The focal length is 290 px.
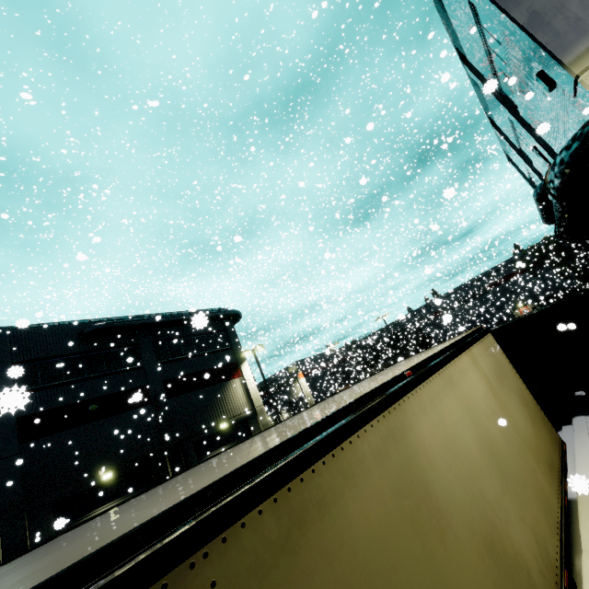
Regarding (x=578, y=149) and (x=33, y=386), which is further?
(x=33, y=386)

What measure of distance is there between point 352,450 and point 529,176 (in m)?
31.2

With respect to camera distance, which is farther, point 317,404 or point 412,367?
point 317,404

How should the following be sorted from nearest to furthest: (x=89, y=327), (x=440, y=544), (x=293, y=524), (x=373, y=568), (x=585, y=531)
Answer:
1. (x=293, y=524)
2. (x=373, y=568)
3. (x=440, y=544)
4. (x=585, y=531)
5. (x=89, y=327)

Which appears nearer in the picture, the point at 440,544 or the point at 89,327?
the point at 440,544

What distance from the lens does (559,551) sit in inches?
143

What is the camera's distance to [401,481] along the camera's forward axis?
99.2 inches

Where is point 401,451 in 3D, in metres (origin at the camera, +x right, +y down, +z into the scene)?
(0.99, 1.45, 2.72)

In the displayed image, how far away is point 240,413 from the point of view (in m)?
24.8

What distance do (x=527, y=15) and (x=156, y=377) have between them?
25.2m

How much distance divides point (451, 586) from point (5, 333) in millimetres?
24283

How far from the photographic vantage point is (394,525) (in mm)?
2227

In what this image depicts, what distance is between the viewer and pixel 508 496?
11.6 ft

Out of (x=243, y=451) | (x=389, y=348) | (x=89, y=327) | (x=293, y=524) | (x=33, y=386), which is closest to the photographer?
(x=293, y=524)

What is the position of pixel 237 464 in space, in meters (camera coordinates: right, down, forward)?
(-0.41, 1.23, 2.13)

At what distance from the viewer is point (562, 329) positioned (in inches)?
258

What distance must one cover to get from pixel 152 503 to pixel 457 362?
4.51 metres

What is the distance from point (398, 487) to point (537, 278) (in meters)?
63.4

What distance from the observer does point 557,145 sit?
1142 centimetres

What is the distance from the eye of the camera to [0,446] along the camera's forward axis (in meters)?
15.3

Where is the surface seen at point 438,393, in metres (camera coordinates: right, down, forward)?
(1.84, 1.27, 3.77)

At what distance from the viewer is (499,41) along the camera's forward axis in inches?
376

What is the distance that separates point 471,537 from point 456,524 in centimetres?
23
